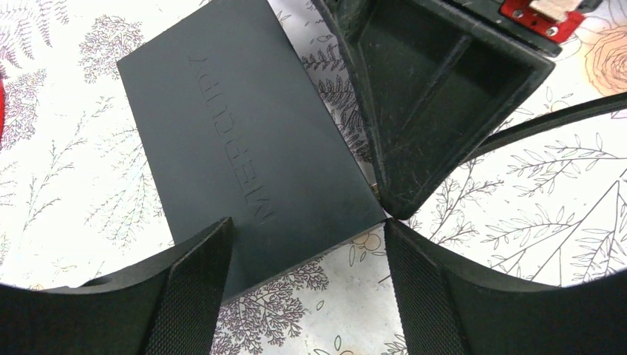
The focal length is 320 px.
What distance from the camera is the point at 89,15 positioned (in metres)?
0.24

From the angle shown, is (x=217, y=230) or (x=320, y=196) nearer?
(x=217, y=230)

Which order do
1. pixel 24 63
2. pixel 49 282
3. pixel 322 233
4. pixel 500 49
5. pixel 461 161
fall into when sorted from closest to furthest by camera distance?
pixel 500 49 < pixel 461 161 < pixel 322 233 < pixel 49 282 < pixel 24 63

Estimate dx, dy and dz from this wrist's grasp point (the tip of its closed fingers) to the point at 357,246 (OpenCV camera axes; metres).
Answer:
(0.024, 0.015, 0.013)

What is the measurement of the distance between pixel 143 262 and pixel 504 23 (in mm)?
124

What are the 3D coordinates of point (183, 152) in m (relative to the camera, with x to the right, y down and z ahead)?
(-0.070, -0.015, 0.168)

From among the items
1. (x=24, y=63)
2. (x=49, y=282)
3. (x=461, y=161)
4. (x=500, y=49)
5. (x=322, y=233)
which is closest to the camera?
(x=500, y=49)

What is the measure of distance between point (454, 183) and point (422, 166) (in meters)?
0.04

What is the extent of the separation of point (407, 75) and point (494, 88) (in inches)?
1.12

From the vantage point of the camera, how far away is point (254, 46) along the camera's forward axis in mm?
173

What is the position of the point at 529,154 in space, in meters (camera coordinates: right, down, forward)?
(0.104, -0.013, 0.153)

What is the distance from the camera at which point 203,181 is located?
0.16m

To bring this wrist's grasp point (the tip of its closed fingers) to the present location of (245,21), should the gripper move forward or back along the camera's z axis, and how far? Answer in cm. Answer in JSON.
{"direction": "forward", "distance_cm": 2.9}

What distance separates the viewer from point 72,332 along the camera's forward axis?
0.05 metres

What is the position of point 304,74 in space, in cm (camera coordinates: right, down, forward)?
(-0.5, -5.4, 16.2)

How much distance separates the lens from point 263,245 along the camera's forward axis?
14.7 centimetres

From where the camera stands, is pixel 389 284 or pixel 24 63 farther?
pixel 24 63

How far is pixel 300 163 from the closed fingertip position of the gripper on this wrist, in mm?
27

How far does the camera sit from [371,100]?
12.2cm

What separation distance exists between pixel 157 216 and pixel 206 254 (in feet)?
0.33

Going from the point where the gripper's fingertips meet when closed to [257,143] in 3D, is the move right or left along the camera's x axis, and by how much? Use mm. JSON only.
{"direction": "left", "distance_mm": 27}

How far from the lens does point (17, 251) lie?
0.699 feet

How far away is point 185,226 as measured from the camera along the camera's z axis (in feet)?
0.52

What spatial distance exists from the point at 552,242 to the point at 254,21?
0.614 feet

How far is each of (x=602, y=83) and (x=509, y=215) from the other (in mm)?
79

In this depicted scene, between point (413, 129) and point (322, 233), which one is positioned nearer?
point (413, 129)

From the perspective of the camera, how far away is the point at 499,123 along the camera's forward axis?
100 mm
